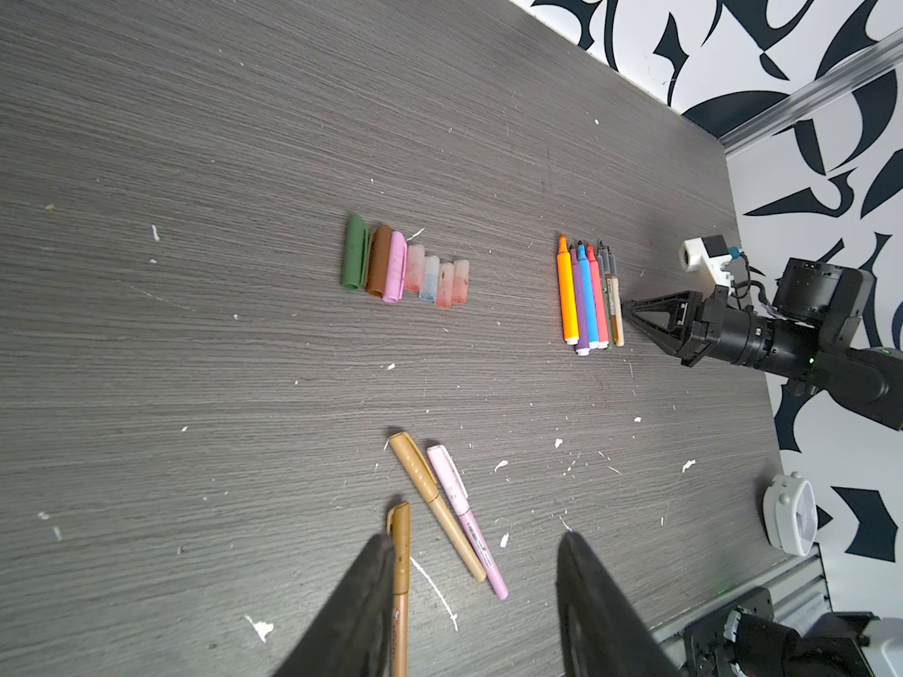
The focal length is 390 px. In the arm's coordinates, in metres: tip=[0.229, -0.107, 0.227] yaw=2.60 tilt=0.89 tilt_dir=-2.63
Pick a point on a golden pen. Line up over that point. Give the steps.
Golden pen: pixel (402, 443)
Spot straight below the gripper: (304, 492)
Offset right in the picture ≈ 0.067 m
Offset up in the picture ≈ 0.031 m
Picture right, in the arm's axes = (cos(yaw), sin(yaw)) = (cos(2.60), sin(2.60)) = (-0.857, 0.516)
Picture up, in the arm's axes = (-sin(yaw), cos(yaw)) = (-0.516, -0.857)
Move = offset right × picture right + offset up × picture up = 0.067 × (-0.857, 0.516) + 0.031 × (-0.516, -0.857) = (-0.073, 0.008) m
Target = tip + move = (0.229, -0.107) + (-0.073, 0.008) = (0.156, -0.099) m
Distance to move = √((-0.073)² + 0.008²) = 0.073 m
Lined up already (within 0.02 m)? 0.073 ≥ 0.02, so no
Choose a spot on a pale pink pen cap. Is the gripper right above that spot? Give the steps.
Pale pink pen cap: pixel (398, 249)
Spot straight below the gripper: (304, 492)
Offset right in the picture ≈ 0.054 m
Offset up in the picture ≈ 0.180 m
Picture right, in the arm's axes = (cos(yaw), sin(yaw)) = (cos(2.60), sin(2.60)) = (-0.857, 0.516)
Picture up, in the arm's axes = (-sin(yaw), cos(yaw)) = (-0.516, -0.857)
Move = offset right × picture right + offset up × picture up = 0.054 × (-0.857, 0.516) + 0.180 × (-0.516, -0.857) = (-0.139, -0.126) m
Target = tip + move = (0.229, -0.107) + (-0.139, -0.126) = (0.090, -0.233) m
Distance to move = √((-0.139)² + (-0.126)²) = 0.188 m
Lined up (within 0.02 m)? 0.188 ≥ 0.02, so no
